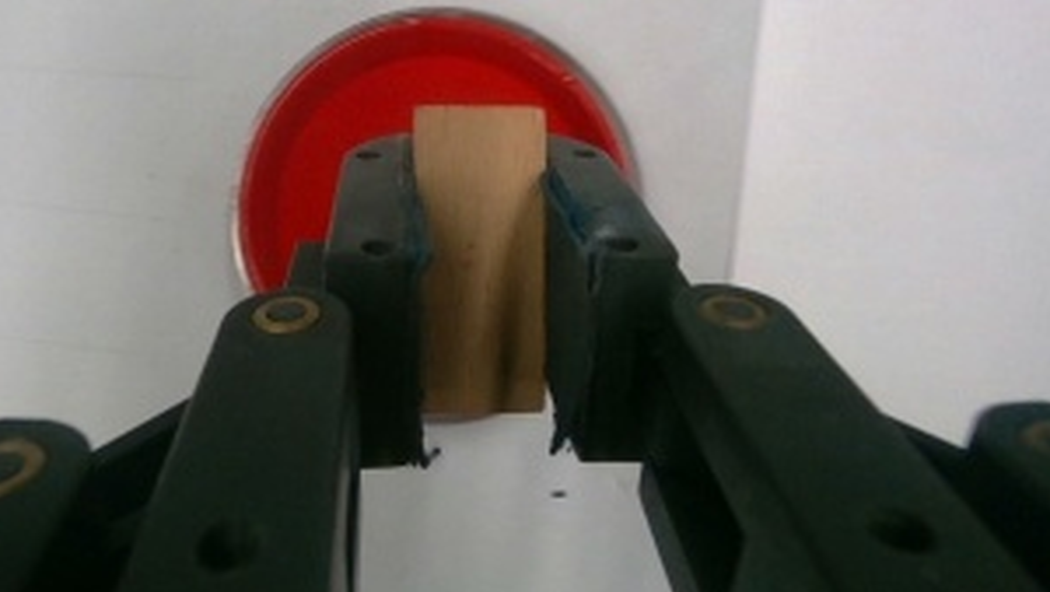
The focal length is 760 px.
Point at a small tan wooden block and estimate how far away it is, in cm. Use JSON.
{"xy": [477, 145], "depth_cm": 9.4}
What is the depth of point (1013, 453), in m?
0.06
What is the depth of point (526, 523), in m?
0.16
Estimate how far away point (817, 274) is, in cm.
15.2
